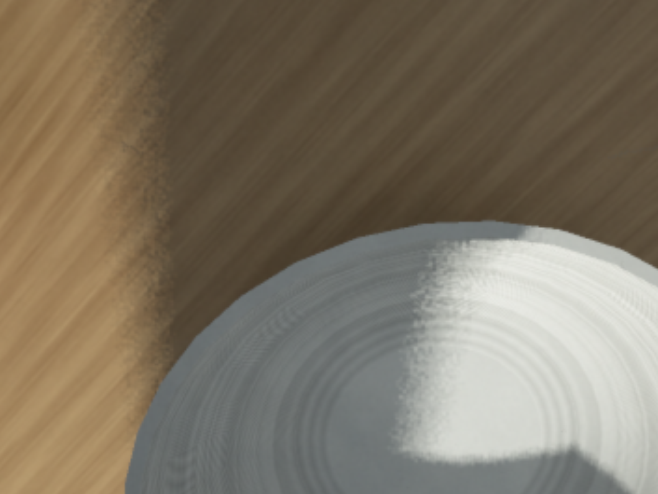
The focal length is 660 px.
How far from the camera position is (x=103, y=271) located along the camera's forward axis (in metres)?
0.171

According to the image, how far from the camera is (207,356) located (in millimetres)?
134

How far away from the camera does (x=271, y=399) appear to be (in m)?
0.168

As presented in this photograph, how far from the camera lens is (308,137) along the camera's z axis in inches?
6.30

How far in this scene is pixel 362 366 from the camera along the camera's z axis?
0.171 metres

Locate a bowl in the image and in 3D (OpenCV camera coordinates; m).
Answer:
(481, 427), at (0.041, 0.049, 0.175)

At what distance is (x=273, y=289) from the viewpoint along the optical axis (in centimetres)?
12.5

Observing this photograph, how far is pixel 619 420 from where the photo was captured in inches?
6.48
